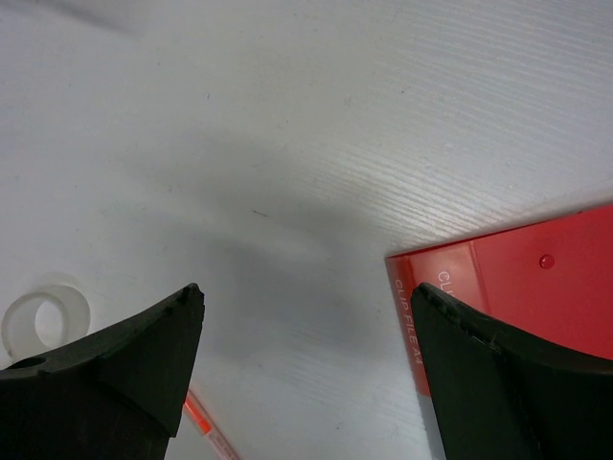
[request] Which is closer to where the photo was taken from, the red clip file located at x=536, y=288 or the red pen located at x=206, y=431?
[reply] red clip file
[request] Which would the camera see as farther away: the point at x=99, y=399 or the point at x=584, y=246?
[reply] point at x=584, y=246
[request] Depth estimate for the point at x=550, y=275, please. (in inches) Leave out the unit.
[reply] 8.0
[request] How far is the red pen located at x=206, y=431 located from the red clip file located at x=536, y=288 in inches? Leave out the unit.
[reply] 8.7
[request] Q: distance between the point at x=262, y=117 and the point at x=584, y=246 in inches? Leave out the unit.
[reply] 7.7
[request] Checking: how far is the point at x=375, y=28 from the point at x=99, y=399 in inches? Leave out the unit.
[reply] 8.9
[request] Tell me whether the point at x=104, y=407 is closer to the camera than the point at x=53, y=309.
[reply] yes
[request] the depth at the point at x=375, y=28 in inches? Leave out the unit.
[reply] 8.7
